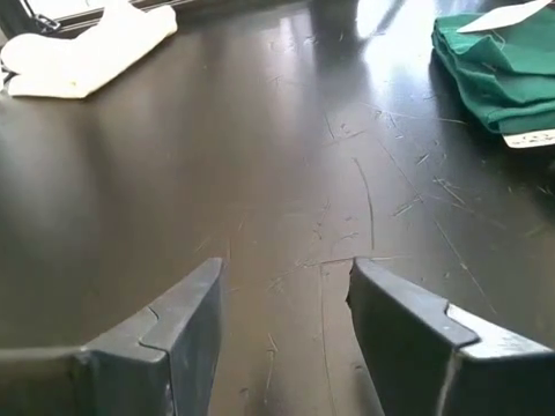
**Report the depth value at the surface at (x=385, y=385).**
8.4 centimetres.

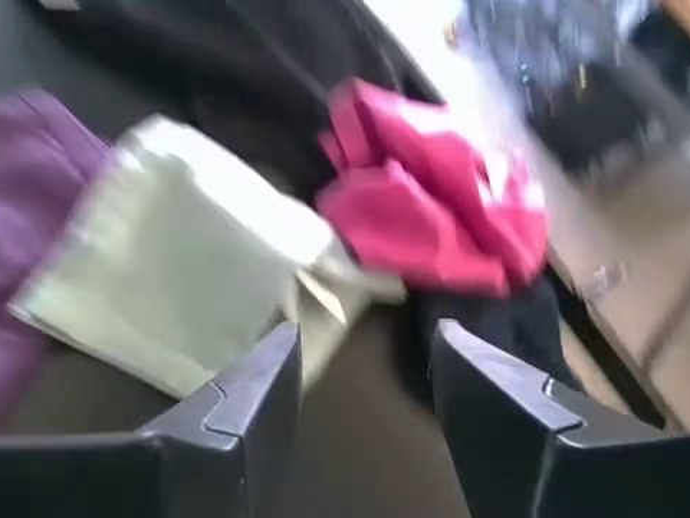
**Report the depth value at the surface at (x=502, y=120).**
270.4 centimetres.

